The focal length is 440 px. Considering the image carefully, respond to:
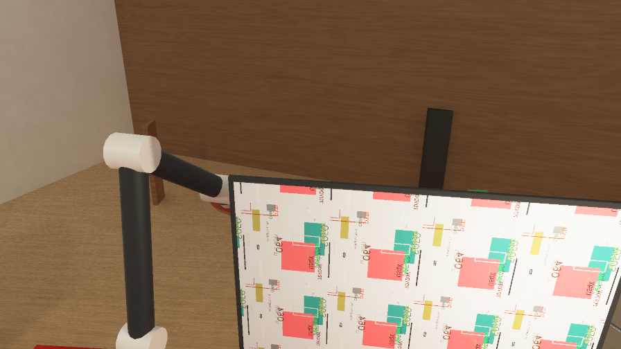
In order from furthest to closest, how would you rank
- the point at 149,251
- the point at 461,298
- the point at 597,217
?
the point at 149,251
the point at 461,298
the point at 597,217

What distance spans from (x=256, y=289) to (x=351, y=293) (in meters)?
0.167

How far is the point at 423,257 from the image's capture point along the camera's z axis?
701 millimetres

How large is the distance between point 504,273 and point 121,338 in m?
0.745

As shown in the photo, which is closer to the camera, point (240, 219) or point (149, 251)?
point (240, 219)

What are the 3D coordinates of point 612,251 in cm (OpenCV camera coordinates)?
(44.7, 11.4, 65.1)

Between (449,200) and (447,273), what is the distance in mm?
131

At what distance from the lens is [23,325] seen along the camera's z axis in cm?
233.0

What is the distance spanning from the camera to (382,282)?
2.394 ft

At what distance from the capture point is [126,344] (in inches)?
35.19

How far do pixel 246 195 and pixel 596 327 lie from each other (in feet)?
1.965

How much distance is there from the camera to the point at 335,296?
755 millimetres

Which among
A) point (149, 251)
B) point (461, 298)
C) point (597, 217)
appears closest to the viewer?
point (597, 217)

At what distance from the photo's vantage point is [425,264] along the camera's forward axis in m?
0.706

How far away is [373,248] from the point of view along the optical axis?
2.324ft

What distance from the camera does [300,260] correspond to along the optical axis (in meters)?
0.738

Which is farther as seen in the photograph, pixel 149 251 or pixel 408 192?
pixel 149 251

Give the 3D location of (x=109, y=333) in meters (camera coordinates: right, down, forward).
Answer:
(-1.046, 0.827, 2.285)

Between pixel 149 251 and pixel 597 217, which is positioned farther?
pixel 149 251

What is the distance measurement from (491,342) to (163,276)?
2.369 metres

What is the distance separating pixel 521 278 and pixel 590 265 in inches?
3.91

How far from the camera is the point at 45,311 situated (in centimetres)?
243.7

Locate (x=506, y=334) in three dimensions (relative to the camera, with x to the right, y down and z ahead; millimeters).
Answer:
(327, 268, 733)
